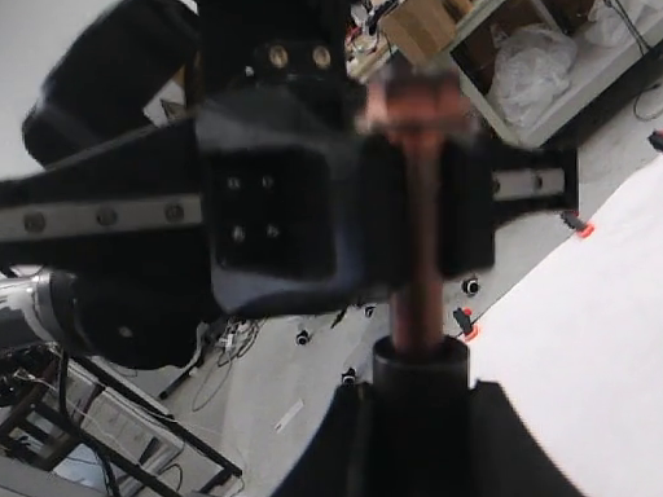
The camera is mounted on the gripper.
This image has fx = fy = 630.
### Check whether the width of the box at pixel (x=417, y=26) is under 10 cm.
No

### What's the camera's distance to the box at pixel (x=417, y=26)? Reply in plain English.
It's about 240 cm away.

